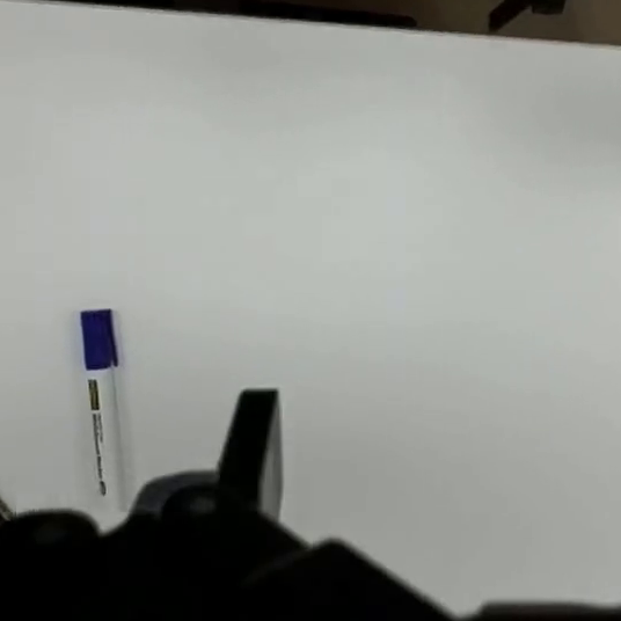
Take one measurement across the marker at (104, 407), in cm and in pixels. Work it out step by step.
Actual size ≈ 12.3 cm
Endpoints: (96, 311), (112, 498)
Size in the image = √((112 − 96)² + (498 − 311)²) = 188 px
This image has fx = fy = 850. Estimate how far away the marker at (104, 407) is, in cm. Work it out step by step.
Distance from the camera = focal length × actual size ÷ size in the image = 850 × 12.3 ÷ 188 = 55.6 cm
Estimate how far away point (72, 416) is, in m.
0.548
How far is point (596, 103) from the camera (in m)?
0.574
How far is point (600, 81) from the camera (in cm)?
57.3
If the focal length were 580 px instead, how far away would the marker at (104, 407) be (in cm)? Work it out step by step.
Distance from the camera = focal length × actual size ÷ size in the image = 580 × 12.3 ÷ 188 = 37.9 cm
